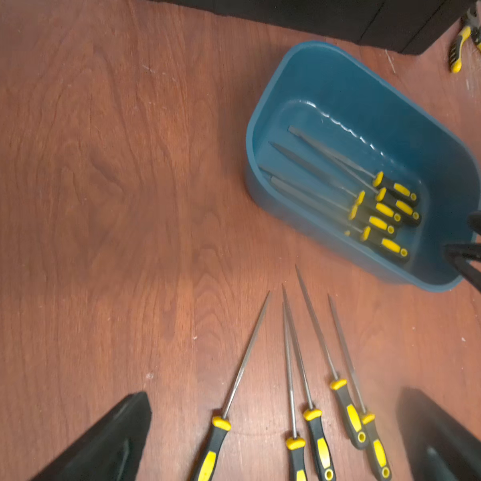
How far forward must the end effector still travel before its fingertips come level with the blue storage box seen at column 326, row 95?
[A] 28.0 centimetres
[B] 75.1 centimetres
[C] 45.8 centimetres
[A] 28.0 centimetres
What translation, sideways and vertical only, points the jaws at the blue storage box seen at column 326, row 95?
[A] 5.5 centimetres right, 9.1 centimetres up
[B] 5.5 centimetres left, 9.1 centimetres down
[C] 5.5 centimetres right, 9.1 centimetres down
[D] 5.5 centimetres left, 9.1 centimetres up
[A] 5.5 centimetres right, 9.1 centimetres up
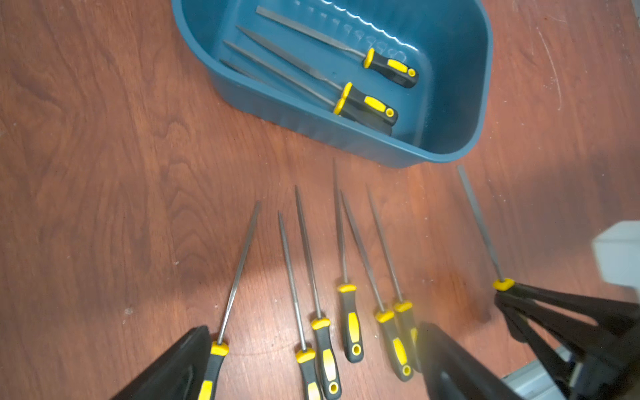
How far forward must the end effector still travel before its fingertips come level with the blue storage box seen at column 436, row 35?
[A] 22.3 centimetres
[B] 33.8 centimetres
[A] 22.3 centimetres
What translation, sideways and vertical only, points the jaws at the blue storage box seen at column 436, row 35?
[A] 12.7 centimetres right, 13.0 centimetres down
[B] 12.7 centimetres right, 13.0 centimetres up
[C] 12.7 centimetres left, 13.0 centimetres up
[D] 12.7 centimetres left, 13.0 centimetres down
[B] 12.7 centimetres right, 13.0 centimetres up
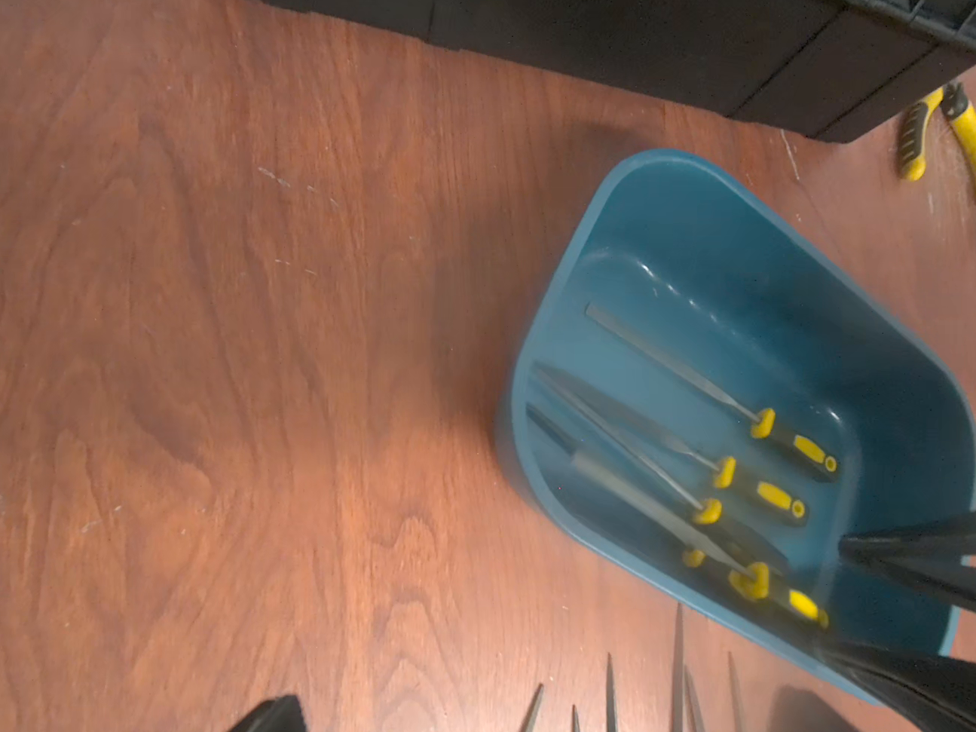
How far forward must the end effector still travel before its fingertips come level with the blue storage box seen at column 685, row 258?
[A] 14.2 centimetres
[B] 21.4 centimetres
[B] 21.4 centimetres
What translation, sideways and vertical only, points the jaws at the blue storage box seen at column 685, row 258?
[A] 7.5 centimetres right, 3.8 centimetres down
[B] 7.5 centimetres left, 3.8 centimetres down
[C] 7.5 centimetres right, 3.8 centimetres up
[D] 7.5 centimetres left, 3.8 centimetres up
[C] 7.5 centimetres right, 3.8 centimetres up
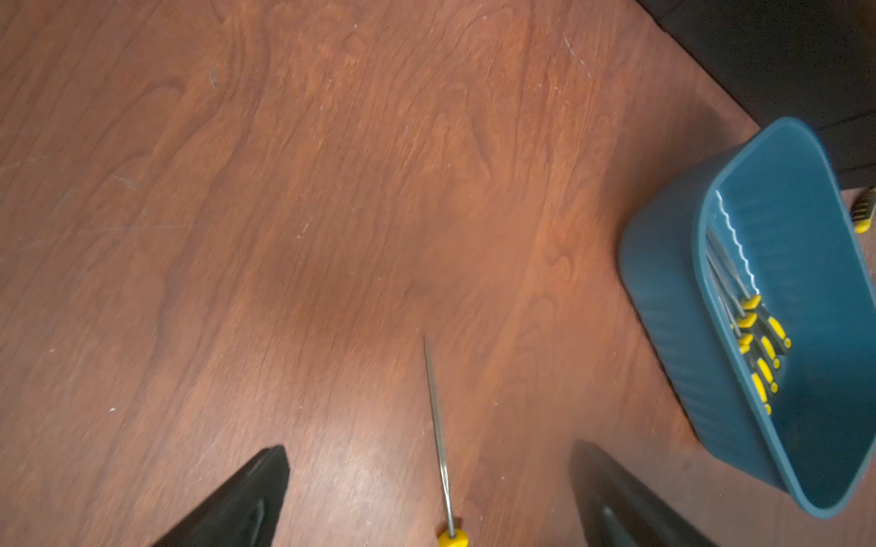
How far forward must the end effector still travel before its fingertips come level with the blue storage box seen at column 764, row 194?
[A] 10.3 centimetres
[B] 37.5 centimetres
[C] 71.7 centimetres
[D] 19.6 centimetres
[D] 19.6 centimetres
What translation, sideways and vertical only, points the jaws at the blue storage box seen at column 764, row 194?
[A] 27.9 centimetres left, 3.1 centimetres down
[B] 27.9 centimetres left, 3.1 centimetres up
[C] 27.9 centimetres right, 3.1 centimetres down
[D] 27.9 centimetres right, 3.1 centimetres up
[D] 27.9 centimetres right, 3.1 centimetres up
